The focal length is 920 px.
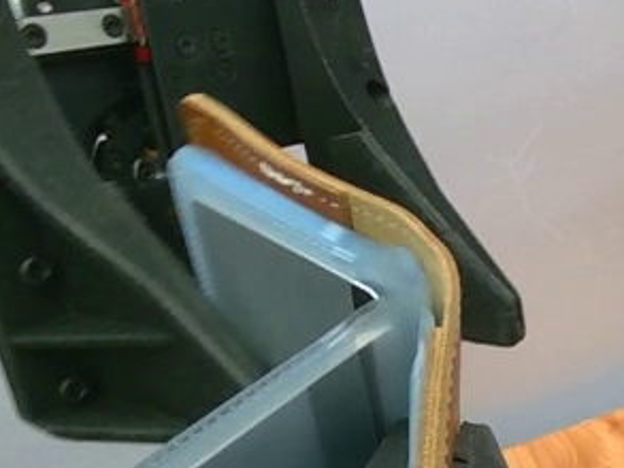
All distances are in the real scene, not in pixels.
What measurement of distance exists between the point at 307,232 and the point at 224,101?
9.7 cm

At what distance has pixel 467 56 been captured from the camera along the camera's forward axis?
0.668 meters

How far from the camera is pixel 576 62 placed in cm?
68.0

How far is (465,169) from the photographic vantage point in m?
0.702

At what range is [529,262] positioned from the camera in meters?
0.742

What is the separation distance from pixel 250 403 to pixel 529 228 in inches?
25.00

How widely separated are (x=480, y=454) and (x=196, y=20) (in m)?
0.153

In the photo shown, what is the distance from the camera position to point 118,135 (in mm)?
233

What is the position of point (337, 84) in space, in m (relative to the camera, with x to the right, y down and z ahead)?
(0.008, -0.038, 0.245)

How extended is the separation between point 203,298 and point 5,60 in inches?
2.59

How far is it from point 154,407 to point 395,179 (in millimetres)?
80

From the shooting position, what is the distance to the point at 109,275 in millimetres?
196

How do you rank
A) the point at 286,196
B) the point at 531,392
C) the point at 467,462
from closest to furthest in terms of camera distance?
the point at 467,462
the point at 286,196
the point at 531,392

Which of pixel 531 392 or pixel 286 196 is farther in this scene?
pixel 531 392

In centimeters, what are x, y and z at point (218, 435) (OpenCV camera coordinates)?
(-1.2, 2.6, 11.9)

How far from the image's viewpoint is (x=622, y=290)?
30.13 inches

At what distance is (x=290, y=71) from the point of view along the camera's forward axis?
253 mm

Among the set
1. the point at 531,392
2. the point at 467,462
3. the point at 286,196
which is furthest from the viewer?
the point at 531,392

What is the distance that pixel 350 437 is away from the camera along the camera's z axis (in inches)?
5.10

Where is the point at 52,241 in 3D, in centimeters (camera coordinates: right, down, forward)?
(-5.5, 0.2, 21.4)

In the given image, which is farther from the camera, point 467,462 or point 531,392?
point 531,392

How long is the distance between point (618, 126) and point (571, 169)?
50 millimetres
